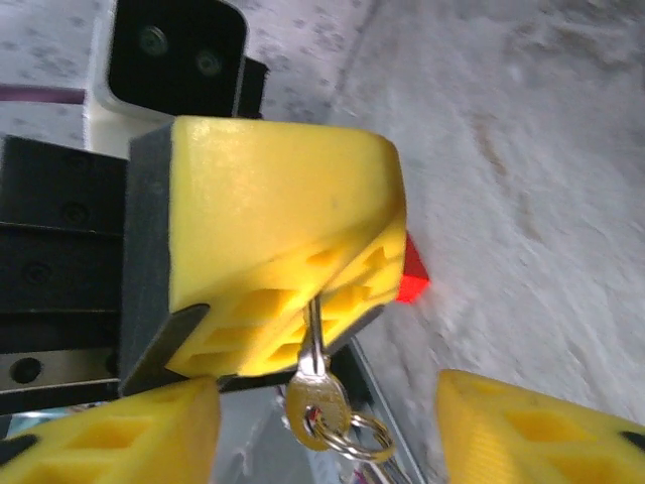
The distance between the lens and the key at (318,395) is 7.4 cm.
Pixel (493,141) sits 27.6 cm from the camera.
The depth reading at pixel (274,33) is 55.7 cm.
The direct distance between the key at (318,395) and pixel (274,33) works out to 58.8 cm.
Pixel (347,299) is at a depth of 8.3 cm.
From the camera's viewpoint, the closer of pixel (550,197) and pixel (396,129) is pixel (550,197).
